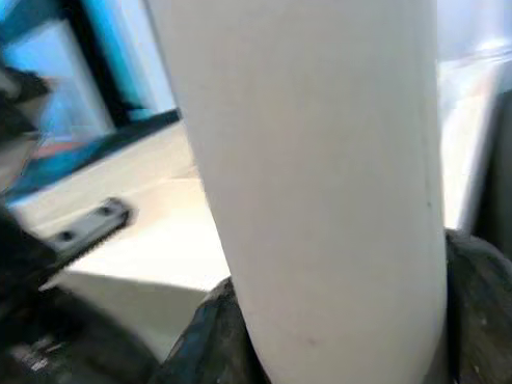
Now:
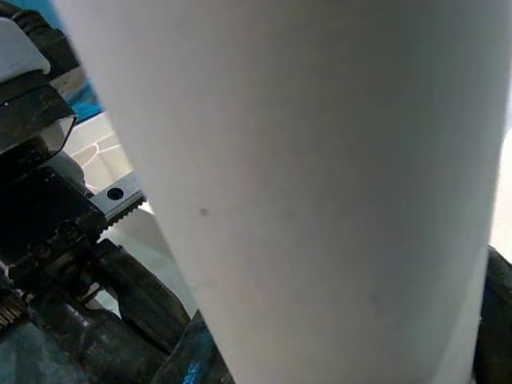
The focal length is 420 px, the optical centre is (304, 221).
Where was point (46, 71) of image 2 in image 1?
[11, 95]
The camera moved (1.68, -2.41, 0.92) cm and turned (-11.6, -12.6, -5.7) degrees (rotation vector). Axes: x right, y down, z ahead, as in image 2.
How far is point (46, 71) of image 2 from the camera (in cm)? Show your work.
Match in image 1: (11, 95)
Lens distortion: small
With the camera's turn undone = (11, 95) rotated by (11.6, 12.6, 5.7) degrees = (130, -8)
Shift in x = 130 - 46 = 84 px
Pixels from centre = 130 - 304 = -174 px
Depth = (focal length × move right - pixels from centre × move ahead) / shift = (420 × 1.68 - (-174) × 0.92) / 84 = (705.6 - (-160.08)) / 84 = 865.68 / 84 = 10.3 cm
